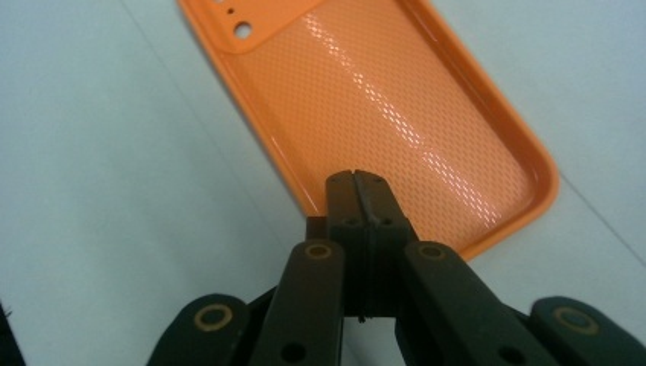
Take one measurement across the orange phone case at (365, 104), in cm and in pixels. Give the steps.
Actual size ≈ 8.1 cm
Edge pixels: (275, 161), (461, 44)
Apparent size = √((461 - 275)² + (161 - 44)²) = 220 px
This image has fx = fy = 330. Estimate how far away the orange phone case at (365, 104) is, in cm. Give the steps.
Depth = focal length × actual size / apparent size = 330 × 8.1 / 220 = 12.2 cm
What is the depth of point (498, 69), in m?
0.12
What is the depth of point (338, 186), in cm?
9.2
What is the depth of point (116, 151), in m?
0.14
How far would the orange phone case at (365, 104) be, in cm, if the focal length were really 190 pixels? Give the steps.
Depth = focal length × actual size / apparent size = 190 × 8.1 / 220 = 7.0 cm
